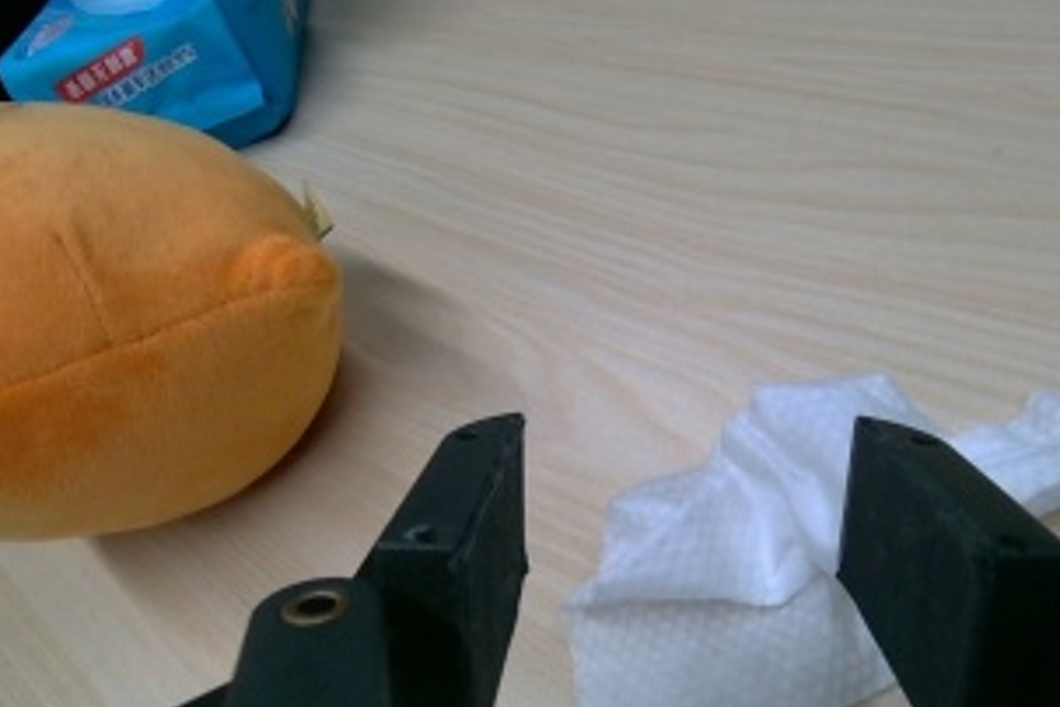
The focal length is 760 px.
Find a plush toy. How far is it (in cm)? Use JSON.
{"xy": [103, 274], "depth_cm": 17.0}
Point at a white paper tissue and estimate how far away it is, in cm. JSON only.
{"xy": [722, 645], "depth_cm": 16.3}
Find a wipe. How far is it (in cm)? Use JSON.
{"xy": [183, 57], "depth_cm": 34.2}
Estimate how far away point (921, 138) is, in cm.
25.5
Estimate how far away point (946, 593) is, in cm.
7.6
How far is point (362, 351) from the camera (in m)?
0.26
